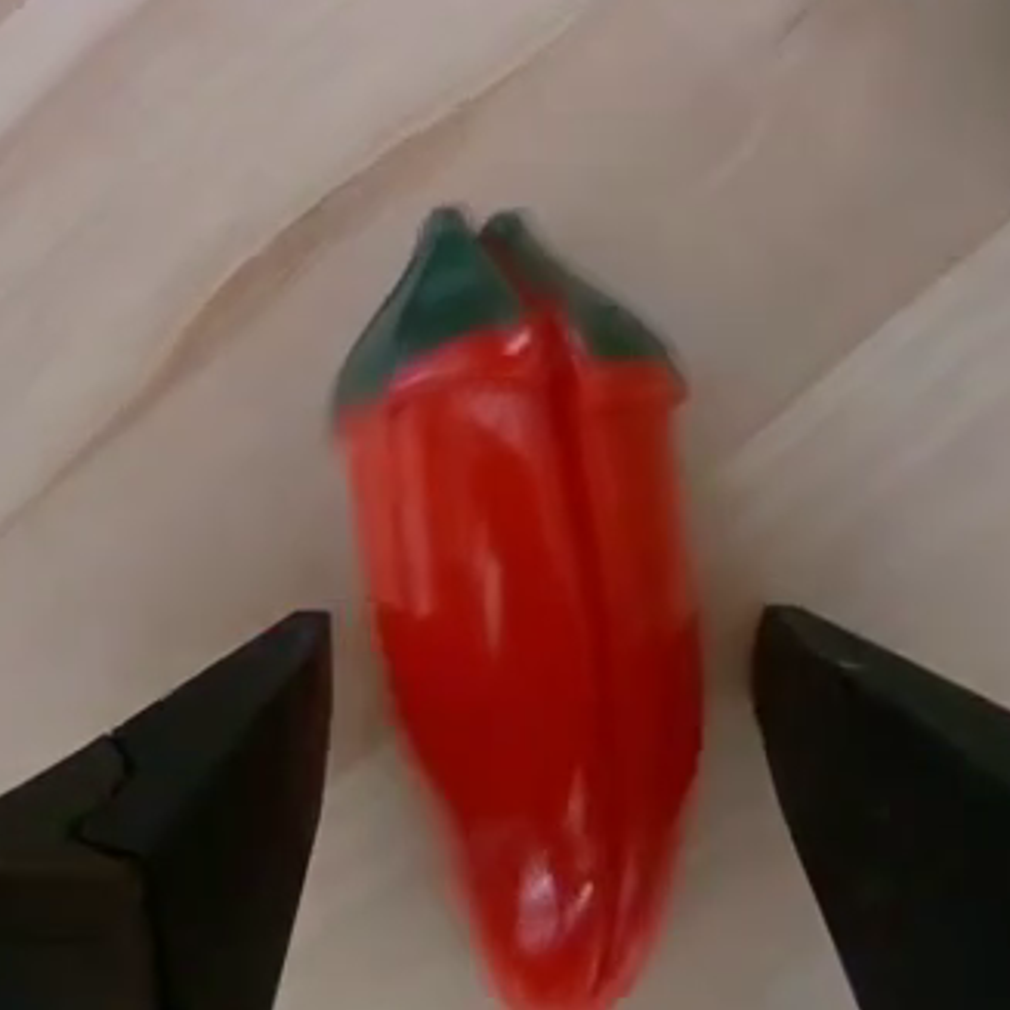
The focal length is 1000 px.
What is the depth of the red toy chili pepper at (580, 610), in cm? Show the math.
True span ≈ 2.9 cm
Opposite edges: (373, 622), (694, 604)
Span in the image = √((694 − 373)² + (622 − 604)²) = 322 px
Distance from the camera = focal length × true span / span in the image = 1000 × 2.9 / 322 = 9.0 cm
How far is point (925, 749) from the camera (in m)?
0.07
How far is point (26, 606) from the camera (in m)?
0.12
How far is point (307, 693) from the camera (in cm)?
9.6
